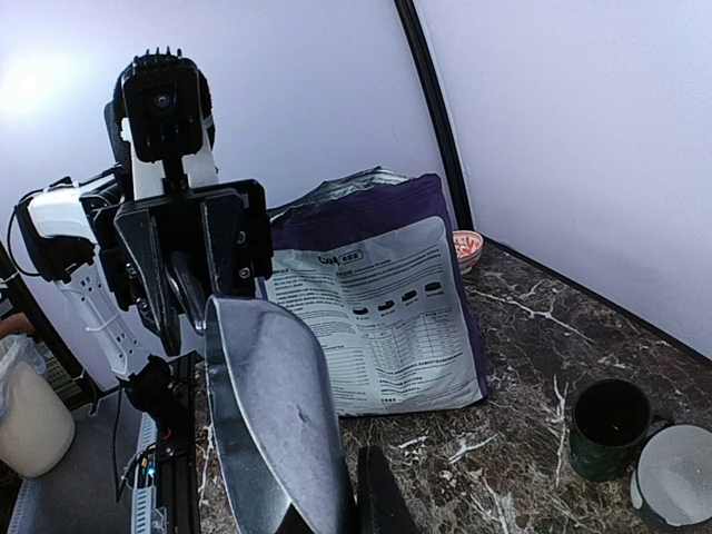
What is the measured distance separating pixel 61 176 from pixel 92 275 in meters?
0.31

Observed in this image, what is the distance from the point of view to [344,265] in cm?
38.9

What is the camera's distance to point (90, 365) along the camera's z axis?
74.9 cm

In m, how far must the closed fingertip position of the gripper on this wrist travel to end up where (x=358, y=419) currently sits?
0.46

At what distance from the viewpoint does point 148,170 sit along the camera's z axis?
0.601 feet

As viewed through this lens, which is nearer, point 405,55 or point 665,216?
point 665,216

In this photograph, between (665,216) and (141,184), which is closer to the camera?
(141,184)

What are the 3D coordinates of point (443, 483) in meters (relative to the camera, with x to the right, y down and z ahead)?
(0.115, 0.253, 0.391)

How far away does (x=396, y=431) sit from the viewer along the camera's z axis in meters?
0.48

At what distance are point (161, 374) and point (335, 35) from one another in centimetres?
72.9

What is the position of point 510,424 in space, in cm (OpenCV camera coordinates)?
(20.9, 19.8, 42.7)

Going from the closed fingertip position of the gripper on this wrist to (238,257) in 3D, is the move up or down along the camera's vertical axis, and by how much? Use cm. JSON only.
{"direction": "up", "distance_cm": 5.8}

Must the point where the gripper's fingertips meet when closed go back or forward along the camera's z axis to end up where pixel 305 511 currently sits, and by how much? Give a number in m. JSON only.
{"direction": "back", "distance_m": 0.033}

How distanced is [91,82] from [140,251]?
671 millimetres

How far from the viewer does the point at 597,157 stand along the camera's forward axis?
46.4 cm

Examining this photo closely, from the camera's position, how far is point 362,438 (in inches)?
19.34

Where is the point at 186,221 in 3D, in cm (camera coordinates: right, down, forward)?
(-8.6, -2.5, 19.3)

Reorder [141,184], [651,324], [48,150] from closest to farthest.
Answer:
[141,184], [651,324], [48,150]

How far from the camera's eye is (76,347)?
0.72 m

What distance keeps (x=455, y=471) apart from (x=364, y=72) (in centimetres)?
74.1

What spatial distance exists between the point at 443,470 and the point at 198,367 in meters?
0.56

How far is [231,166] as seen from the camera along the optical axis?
2.361ft

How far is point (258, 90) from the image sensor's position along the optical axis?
0.68 m

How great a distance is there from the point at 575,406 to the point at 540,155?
1.434 feet

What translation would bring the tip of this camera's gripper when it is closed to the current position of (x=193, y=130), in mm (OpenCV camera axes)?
(-74, -118, 73)

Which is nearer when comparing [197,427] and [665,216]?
[665,216]

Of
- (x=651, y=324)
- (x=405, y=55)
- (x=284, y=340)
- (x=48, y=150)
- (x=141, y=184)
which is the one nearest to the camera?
(x=284, y=340)
